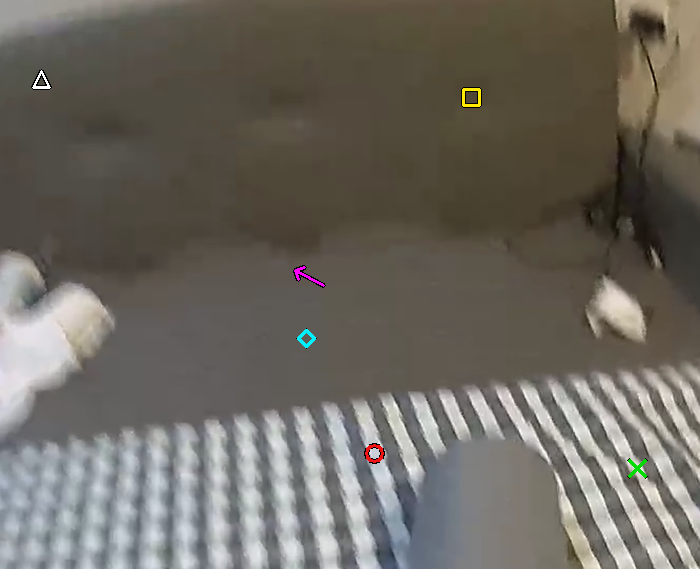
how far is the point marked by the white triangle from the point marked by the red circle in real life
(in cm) Approx. 93.2 cm.
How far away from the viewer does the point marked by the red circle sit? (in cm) Approx. 37.2 cm.
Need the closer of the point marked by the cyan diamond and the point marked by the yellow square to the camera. The point marked by the cyan diamond.
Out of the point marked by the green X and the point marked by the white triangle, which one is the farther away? The point marked by the white triangle.
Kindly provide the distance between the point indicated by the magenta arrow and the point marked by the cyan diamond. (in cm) Approx. 19.2 cm.
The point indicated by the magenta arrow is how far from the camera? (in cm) Approx. 103.3 cm.
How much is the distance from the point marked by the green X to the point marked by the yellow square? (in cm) Approx. 83.5 cm.
